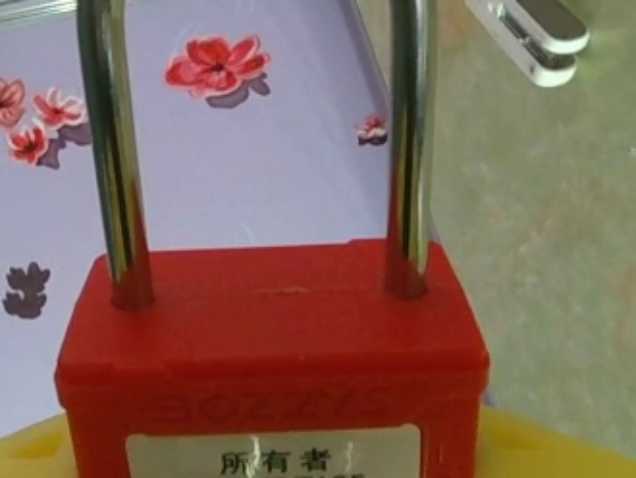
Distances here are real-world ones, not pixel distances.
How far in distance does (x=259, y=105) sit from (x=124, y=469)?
2.545 ft

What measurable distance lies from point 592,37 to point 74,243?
535mm

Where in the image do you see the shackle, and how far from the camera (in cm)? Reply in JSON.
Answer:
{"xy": [409, 76], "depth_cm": 6.7}

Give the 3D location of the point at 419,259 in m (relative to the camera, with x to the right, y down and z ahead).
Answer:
(0.010, 0.002, 0.076)

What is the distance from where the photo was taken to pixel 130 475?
0.072m

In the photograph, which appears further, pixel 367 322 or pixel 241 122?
pixel 241 122

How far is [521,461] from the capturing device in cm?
8.0

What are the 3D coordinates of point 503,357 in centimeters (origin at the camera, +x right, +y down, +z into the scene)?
(16.2, 10.2, 68.8)

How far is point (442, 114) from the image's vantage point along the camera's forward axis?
65.9cm

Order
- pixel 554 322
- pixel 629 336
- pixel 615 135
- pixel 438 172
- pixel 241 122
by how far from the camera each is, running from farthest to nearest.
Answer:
pixel 241 122 → pixel 438 172 → pixel 554 322 → pixel 629 336 → pixel 615 135

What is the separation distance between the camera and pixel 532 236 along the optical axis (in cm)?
58.1

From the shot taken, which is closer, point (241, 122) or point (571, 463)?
point (571, 463)

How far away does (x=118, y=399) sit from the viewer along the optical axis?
6.8 cm

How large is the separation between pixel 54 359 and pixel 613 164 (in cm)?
54.7

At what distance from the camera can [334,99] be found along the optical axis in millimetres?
848

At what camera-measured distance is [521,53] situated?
1.555ft

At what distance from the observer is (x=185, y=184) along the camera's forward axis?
0.797 m

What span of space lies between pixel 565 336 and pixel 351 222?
30.5 cm
